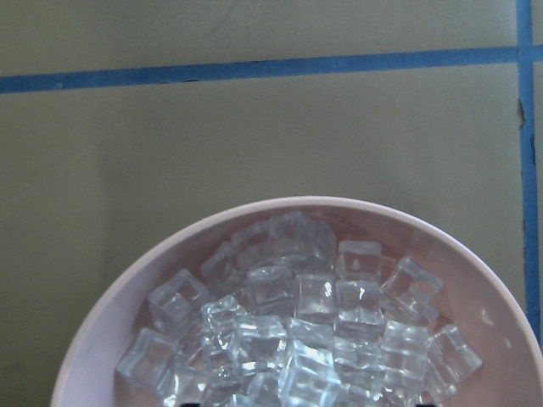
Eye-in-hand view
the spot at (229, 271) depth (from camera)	8 in
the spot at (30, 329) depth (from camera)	10 in
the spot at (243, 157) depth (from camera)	10 in
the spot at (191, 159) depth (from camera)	10 in
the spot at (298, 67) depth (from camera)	10 in
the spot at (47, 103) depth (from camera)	9 in
